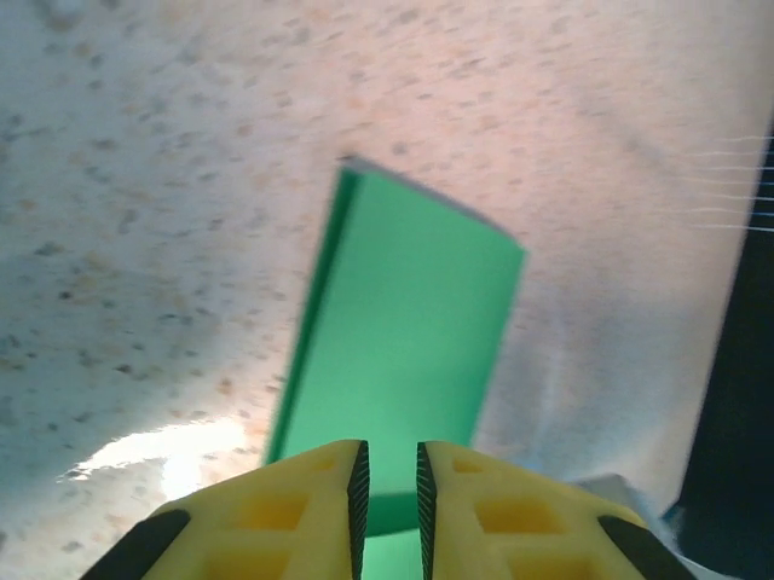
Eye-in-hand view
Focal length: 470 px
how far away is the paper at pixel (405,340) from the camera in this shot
151 millimetres
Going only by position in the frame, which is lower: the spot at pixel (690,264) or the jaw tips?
the jaw tips
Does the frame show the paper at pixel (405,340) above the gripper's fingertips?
yes
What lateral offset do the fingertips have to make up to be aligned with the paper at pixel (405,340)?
right 4 millimetres
